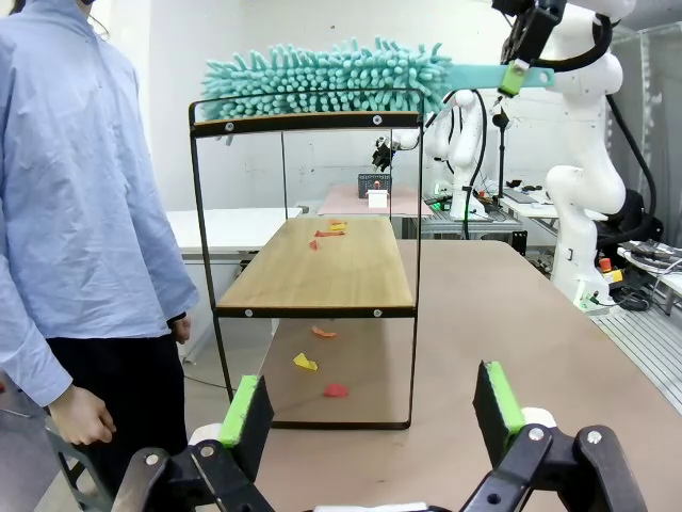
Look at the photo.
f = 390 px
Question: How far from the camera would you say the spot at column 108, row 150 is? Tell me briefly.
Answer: I'd estimate 0.49 m.

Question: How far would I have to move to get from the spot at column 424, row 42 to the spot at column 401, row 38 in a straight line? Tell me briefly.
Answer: Somewhere around 0.23 m.

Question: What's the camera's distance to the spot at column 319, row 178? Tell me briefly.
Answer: Approximately 3.60 m.

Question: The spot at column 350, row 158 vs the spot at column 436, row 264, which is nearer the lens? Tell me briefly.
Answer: The spot at column 436, row 264, by the look of it.

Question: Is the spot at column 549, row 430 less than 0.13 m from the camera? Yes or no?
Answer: Yes.

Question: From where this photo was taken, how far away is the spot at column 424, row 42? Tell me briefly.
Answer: Roughly 3.19 m from the viewpoint.

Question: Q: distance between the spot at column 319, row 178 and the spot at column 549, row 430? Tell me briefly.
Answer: I'd say 3.62 m.

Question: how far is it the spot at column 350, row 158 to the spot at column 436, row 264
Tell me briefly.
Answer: About 2.78 m.

